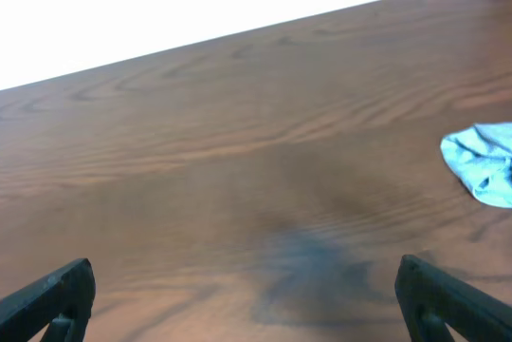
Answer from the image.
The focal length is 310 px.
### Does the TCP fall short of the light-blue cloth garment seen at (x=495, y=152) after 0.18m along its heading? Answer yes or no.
yes

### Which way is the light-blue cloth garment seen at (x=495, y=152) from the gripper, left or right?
right

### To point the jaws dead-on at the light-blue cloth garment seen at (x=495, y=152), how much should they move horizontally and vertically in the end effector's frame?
right: 0.275m, down: 0.050m

